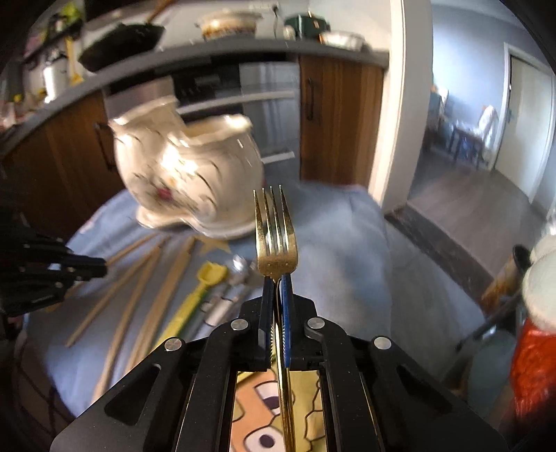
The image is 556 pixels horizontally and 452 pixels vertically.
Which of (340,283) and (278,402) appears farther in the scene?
(340,283)

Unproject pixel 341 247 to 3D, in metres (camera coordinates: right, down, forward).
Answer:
(0.066, 0.017, 0.216)

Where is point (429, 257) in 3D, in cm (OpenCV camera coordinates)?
(72.0, 12.7, 82.7)

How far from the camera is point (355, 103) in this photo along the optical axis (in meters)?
0.714

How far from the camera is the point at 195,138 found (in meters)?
0.155

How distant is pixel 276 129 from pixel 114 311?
658 mm

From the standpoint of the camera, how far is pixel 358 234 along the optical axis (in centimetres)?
22.6

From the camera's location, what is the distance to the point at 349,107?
2.343 feet

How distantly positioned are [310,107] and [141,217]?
646 mm

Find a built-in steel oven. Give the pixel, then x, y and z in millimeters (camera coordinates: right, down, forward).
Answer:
[240, 90], at (-109, -405, 520)

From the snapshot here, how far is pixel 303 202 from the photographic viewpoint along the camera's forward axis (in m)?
0.272

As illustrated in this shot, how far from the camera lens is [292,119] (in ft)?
2.121

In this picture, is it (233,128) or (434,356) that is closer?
(233,128)

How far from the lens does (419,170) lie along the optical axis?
1539 millimetres

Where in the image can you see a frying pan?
[121,41]

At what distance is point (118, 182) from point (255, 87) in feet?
1.627

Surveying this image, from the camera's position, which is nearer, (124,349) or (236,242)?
(124,349)

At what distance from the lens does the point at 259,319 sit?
8.8 centimetres

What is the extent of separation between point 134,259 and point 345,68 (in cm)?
85.2
